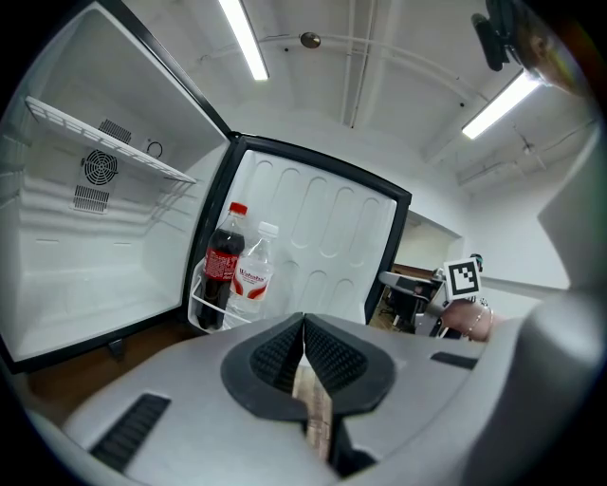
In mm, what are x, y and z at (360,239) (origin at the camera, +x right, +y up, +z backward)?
(114, 6, -279)

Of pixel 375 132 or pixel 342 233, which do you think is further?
pixel 375 132

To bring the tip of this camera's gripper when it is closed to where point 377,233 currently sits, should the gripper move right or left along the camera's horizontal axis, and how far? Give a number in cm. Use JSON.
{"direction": "right", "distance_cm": 14.4}

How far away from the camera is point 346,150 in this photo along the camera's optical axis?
2.349 m

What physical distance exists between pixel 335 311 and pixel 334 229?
0.170 meters

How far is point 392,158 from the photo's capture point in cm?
222.6

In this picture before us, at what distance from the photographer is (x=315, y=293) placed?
10.94 inches

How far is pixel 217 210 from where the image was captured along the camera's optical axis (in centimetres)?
27.9

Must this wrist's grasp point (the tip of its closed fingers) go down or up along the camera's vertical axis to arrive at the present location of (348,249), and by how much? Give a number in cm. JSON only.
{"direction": "up", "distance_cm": 4.1}

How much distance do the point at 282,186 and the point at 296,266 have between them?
6.37 inches

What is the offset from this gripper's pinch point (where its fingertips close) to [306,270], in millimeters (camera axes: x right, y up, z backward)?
(-3, 0, -168)

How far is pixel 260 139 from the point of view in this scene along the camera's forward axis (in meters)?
0.267

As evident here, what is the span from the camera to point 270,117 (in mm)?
2480

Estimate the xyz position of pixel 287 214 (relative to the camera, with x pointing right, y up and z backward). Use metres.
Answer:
(-0.032, 0.056, -0.276)

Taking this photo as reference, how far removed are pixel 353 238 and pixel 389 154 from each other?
2972mm

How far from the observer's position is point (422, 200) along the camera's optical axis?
86.71 inches

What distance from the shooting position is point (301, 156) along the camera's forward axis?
0.270 metres

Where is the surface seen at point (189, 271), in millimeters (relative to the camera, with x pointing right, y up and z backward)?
(-249, -63, -260)

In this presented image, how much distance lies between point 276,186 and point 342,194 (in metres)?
0.134

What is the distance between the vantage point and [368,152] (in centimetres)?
229.0

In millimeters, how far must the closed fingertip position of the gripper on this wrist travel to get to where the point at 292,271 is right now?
169

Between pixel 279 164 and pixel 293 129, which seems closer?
pixel 279 164

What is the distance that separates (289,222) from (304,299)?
0.512 ft

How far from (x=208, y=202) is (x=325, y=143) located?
284.9 cm

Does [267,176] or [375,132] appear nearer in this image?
[267,176]
